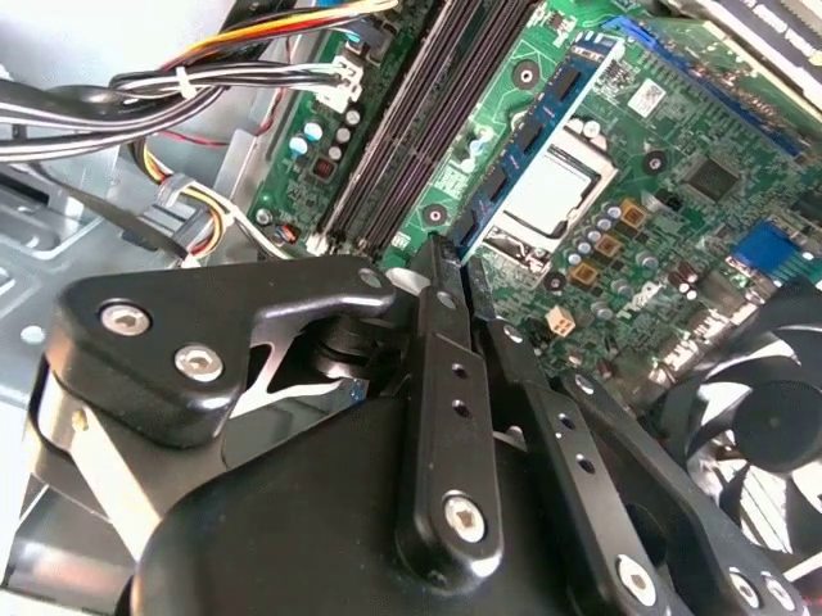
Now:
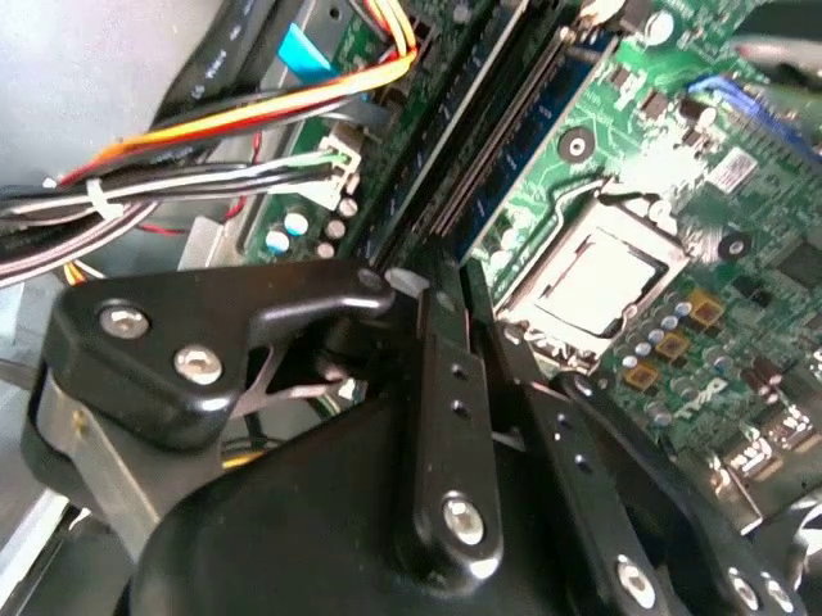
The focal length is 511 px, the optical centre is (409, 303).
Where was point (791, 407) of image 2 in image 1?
[709, 307]
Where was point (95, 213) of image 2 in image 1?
[179, 93]
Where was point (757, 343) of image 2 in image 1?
[679, 250]
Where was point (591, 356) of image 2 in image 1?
[545, 255]
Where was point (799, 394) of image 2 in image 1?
[713, 292]
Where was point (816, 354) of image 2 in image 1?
[727, 260]
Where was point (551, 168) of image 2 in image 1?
[508, 93]
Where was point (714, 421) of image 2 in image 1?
[650, 322]
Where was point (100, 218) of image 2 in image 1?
[182, 98]
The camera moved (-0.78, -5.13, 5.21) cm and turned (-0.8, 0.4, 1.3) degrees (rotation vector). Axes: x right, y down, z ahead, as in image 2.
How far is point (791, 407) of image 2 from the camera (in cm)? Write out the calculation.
Same point in image 1: (709, 307)
Lens distortion: small
With the camera's turn undone = (709, 307) rotated by (0.8, -0.4, -1.3) degrees = (704, 293)
Parallax in y = 293 - 407 = -114 px
Pixels from centre = 293 - 303 = -10 px
Depth = (focal length * move down - pixels from centre * move ahead) / parallax = (511 * (-5.13) - (-10) * 5.21) / (-114) = (-2621.43 - (-52.1)) / (-114) = -2569.33 / (-114) = 22.5 cm
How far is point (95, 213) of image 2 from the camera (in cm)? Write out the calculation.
Same point in image 1: (179, 93)
Lens distortion: small
With the camera's turn undone = (179, 93) rotated by (0.8, -0.4, -1.3) degrees = (169, 89)
Parallax in y = 89 - 213 = -124 px
Pixels from centre = 89 - 303 = -214 px
Depth = (focal length * move down - pixels from centre * move ahead) / parallax = (511 * (-5.13) - (-214) * 5.21) / (-124) = (-2621.43 - (-1114.94)) / (-124) = -1506.49 / (-124) = 12.1 cm
